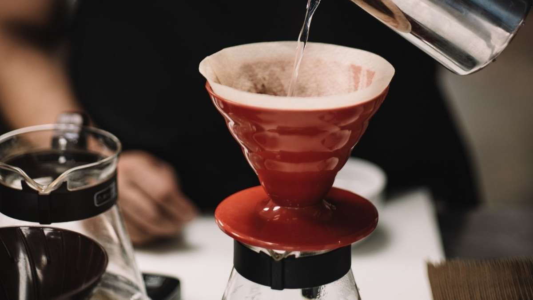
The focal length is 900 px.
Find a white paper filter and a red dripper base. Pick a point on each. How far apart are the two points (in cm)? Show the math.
White paper filter: pixel (314, 75), depth: about 56.0 cm
Red dripper base: pixel (296, 222), depth: about 55.1 cm
Offset in the image plane: about 9.1 cm
Depth offset = 56.0 - 55.1 = 0.9 cm
Straight-line distance = sqrt(offset in the image plane^2 + depth offset^2) = sqrt(9.1^2 + 0.9^2) = 9.1 cm
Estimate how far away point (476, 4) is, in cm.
52.1
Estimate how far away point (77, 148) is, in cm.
68.0
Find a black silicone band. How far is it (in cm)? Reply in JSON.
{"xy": [291, 267], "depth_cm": 54.2}
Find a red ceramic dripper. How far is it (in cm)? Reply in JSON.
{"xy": [298, 170], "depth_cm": 52.7}
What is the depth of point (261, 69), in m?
0.559
